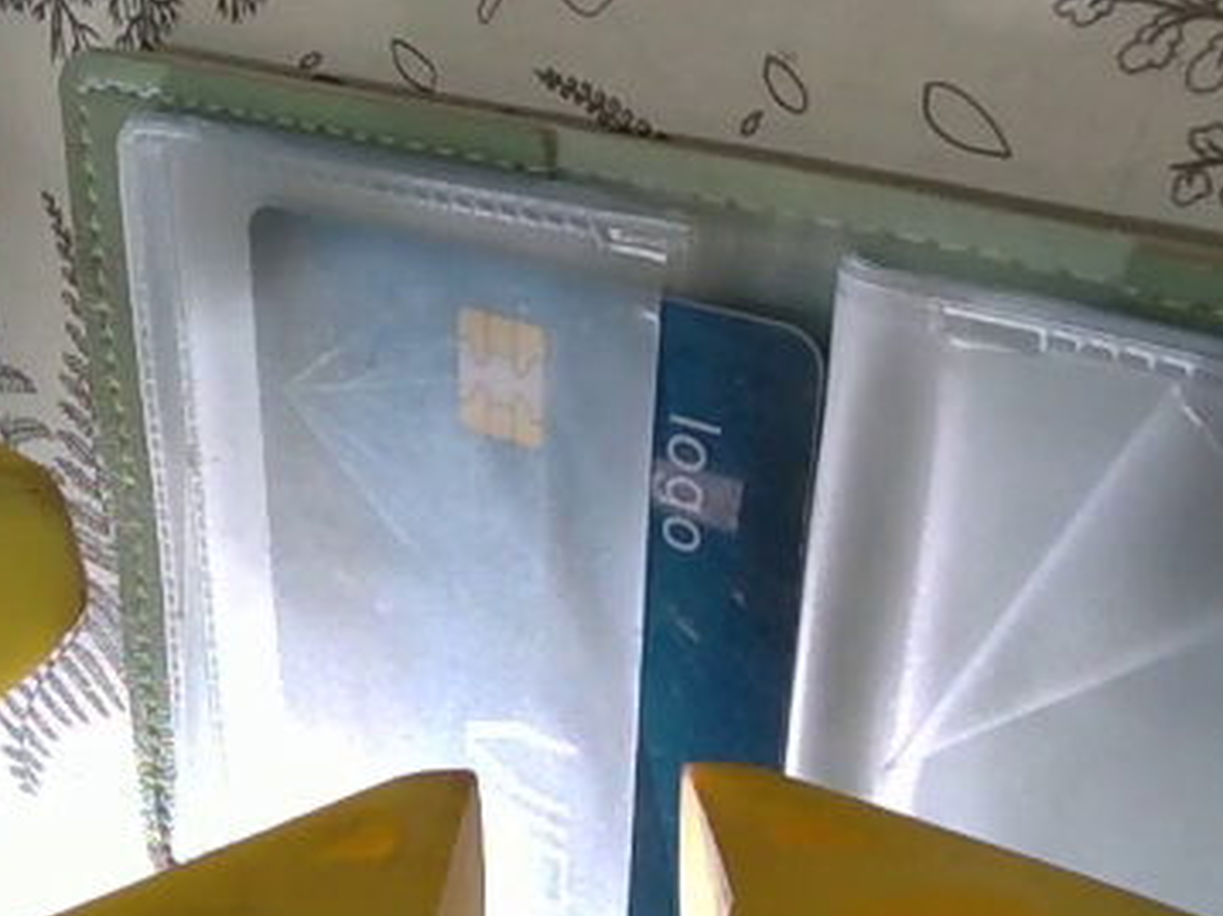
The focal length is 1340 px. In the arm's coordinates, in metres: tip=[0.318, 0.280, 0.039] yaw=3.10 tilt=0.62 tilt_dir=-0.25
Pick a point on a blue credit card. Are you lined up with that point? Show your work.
Blue credit card: pixel (736, 377)
Going straight down, the gripper lands at: (713, 703)
Offset right in the image ≈ 0.001 m
Offset up in the image ≈ 0.028 m
Image right, in the arm's axes = (cos(yaw), sin(yaw)) = (cos(3.10), sin(3.10)) = (-0.999, 0.042)
Image up, in the arm's axes = (-sin(yaw), cos(yaw)) = (-0.042, -0.999)
Move = offset right × image right + offset up × image up = 0.001 × (-0.999, 0.042) + 0.028 × (-0.042, -0.999) = (-0.002, -0.028) m
Target = tip + move = (0.318, 0.280) + (-0.002, -0.028) = (0.316, 0.252) m
Length of the move = √((-0.002)² + (-0.028)²) = 0.028 m
Lined up (within 0.02 m)? 0.028 ≥ 0.02, so no
